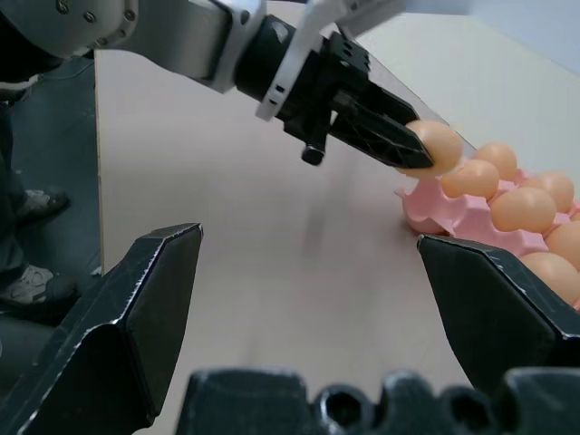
Q: What distance separates the spot at pixel (382,130) from the camera? Roughly is fine.
A: 225 millimeters
Q: Find the distance between the spot at pixel (128,159) and the camera. Roughly is fine.
A: 308 millimeters
Q: distance from camera to the spot at pixel (294,58)? Roughly is fine.
A: 206 millimeters
Q: The spot at pixel (316,22) — depth? Roughly is fine.
A: 196 millimeters
Q: Q: distance between the spot at pixel (128,159) and the spot at pixel (304,88)? Roughly is fine.
A: 174 millimeters
Q: What's the camera's distance to the spot at pixel (304,88)? Roughly is fine.
A: 221 millimeters
